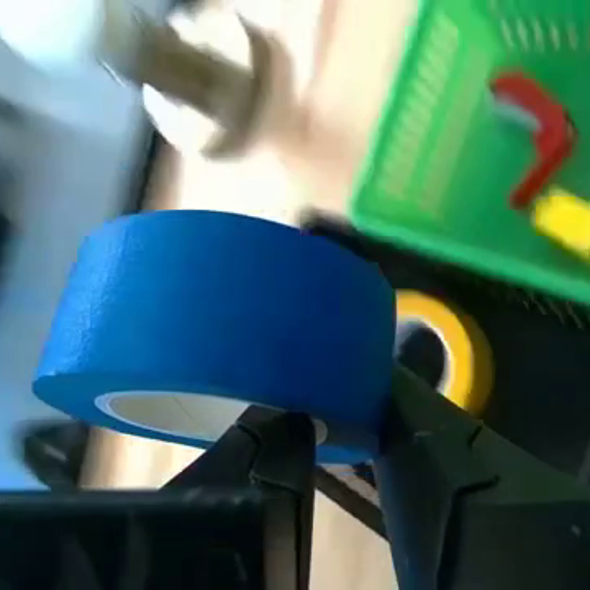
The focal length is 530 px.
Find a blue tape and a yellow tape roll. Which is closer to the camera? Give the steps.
Blue tape: pixel (223, 308), depth ≈ 7.5 cm
Yellow tape roll: pixel (423, 312), depth ≈ 23.4 cm
Compare the depths: 7.5 < 23.4
Closer: blue tape
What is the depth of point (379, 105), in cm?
29.7
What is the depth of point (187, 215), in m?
0.080
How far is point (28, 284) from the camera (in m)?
2.531
